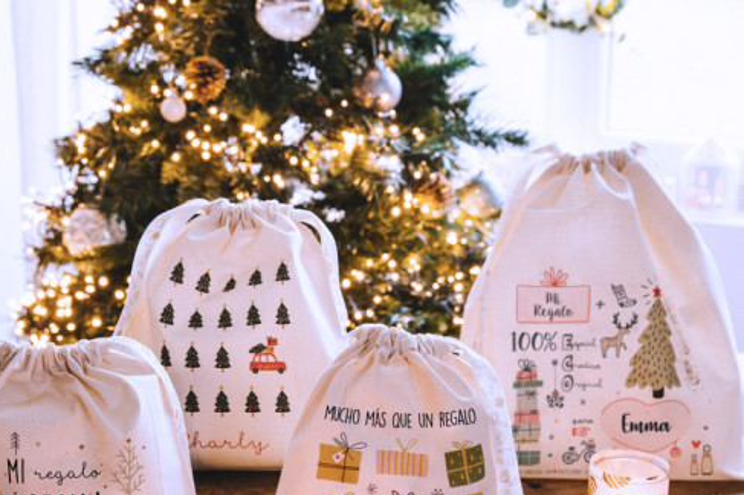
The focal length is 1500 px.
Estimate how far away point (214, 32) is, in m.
1.657
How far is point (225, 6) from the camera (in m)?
1.676
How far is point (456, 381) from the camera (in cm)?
120.8
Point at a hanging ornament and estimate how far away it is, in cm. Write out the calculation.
Position in the image: (90, 231)
Edges: (63, 234), (124, 226)
Span in the image = sqrt((124 - 63)^2 + (234 - 226)^2) = 62 px
Physical span: about 7.0 cm
Depth = focal length * physical span / span in the image = 1500 * 7.0 / 62 = 169.4 cm
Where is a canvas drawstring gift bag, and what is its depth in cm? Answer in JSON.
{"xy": [402, 491], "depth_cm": 119.9}
